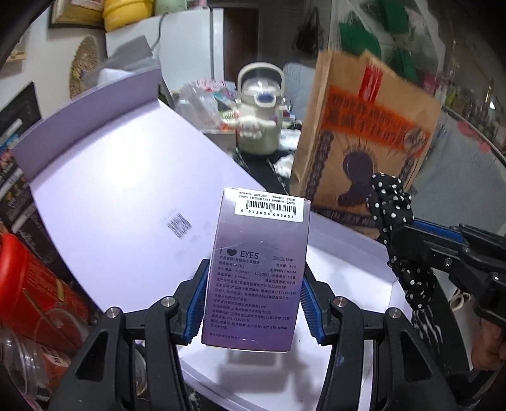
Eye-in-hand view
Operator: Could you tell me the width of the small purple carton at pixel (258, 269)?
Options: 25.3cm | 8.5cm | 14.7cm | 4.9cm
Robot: 4.9cm
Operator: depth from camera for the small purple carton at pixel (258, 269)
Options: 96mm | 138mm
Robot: 96mm
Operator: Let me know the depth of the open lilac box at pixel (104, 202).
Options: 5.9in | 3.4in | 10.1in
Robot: 5.9in
